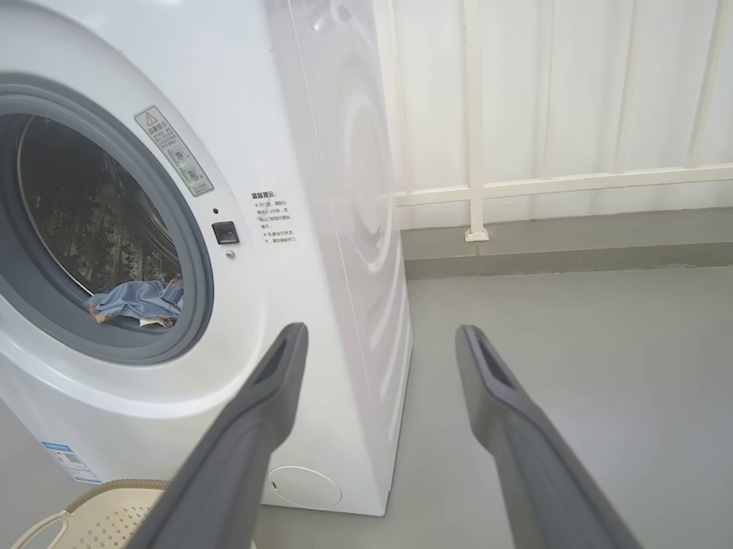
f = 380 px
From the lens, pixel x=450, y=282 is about 115.3cm away.
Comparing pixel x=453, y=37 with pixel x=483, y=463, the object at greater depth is pixel x=453, y=37.
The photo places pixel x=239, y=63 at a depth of 27.4cm.
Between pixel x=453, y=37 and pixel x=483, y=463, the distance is 107.2cm.
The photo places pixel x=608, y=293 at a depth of 96.9cm.
